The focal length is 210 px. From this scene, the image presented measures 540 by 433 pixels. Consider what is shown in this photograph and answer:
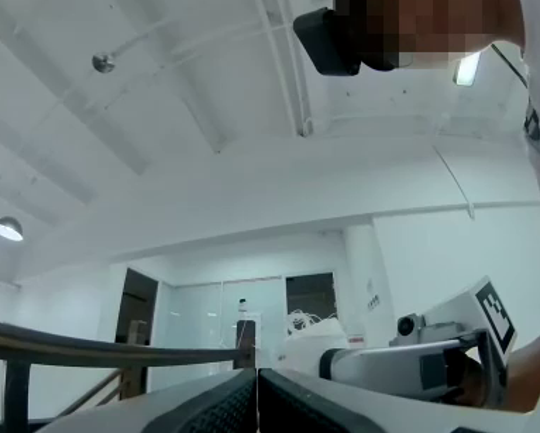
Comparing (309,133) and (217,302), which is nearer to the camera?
(309,133)

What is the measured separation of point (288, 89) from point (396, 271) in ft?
8.347

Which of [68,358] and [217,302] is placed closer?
[68,358]

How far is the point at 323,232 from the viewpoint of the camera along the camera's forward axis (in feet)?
15.883

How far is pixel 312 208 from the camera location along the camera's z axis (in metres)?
2.593

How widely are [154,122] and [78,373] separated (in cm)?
416.4

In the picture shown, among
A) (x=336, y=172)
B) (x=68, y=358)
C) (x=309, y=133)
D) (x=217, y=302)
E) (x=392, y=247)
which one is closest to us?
(x=68, y=358)

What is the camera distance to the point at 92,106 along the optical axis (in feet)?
8.926

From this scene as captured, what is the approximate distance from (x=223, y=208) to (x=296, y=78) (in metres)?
1.917

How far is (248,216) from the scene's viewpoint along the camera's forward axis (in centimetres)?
274.2

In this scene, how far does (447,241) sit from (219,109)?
3493 millimetres

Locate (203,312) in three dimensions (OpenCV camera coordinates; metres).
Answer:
(-1.536, 2.167, 4.393)

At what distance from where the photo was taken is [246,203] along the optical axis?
9.401ft

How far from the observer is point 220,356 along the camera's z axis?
3.993 ft

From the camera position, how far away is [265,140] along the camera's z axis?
3.496 meters

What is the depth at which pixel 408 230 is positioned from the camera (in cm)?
222.1

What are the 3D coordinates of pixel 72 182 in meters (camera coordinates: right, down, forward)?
(-4.194, -0.971, 3.663)

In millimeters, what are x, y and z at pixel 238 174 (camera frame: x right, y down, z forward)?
(-454, -637, 3207)

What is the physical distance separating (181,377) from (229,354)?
3391 mm

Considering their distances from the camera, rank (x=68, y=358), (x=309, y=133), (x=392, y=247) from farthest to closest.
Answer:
(x=309, y=133), (x=392, y=247), (x=68, y=358)

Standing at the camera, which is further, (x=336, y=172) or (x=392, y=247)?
(x=336, y=172)

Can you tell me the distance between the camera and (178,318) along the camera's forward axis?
14.554ft

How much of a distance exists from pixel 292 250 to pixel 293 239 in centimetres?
27.5
